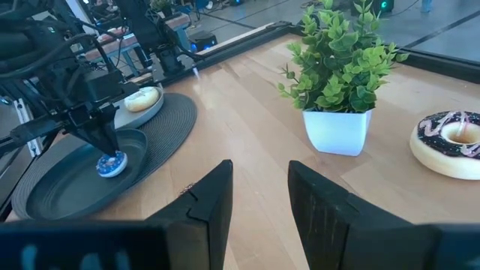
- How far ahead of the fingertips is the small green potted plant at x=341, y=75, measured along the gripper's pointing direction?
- 136 mm
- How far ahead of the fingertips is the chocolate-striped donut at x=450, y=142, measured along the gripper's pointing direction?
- 114 mm
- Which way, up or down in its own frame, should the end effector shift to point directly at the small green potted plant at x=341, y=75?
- up
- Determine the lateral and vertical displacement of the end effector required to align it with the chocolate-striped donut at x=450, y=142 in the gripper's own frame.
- 187 mm to the right and 31 mm down
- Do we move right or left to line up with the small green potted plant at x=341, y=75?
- right
